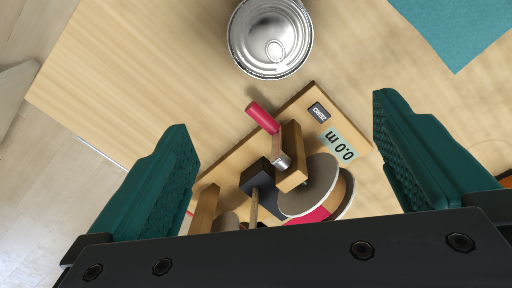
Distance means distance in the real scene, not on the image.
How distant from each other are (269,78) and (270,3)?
7.2 cm

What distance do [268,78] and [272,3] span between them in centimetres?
7.2

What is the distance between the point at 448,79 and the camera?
1.089ft

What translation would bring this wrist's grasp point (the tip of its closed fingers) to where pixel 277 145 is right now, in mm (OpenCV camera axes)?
(10, 8, 140)

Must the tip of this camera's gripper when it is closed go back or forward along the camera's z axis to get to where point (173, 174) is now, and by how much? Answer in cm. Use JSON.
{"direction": "back", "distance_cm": 2.0}

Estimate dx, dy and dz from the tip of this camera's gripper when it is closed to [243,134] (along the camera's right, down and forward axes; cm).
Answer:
(-2.8, -0.6, 23.6)

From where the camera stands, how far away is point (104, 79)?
0.358 metres

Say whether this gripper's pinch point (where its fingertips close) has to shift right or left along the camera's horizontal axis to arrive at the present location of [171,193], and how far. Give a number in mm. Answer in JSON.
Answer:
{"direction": "left", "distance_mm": 49}

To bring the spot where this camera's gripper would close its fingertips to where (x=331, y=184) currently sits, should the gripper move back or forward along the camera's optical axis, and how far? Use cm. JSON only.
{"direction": "forward", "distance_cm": 11.3}

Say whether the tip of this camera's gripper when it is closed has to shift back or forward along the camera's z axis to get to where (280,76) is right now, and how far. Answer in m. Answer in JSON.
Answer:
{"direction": "forward", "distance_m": 0.154}

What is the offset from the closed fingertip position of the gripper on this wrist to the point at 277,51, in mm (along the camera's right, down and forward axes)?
(10, -86, 140)

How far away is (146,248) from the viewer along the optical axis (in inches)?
2.79

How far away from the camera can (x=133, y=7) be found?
1.019 feet

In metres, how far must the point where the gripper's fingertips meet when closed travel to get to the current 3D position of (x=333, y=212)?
0.160

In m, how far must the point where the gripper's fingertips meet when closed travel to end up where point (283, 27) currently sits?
0.166

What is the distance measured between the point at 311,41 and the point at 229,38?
0.081 meters

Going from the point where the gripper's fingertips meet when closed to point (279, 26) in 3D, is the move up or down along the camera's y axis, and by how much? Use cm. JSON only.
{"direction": "up", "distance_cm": 10.6}

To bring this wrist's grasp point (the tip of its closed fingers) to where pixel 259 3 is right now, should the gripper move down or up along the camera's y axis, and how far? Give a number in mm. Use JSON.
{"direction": "up", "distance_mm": 124}

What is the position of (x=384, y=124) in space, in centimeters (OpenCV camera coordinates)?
(5.1, -0.8, 11.5)

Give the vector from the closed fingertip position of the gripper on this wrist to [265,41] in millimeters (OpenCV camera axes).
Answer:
(-2, -95, 135)
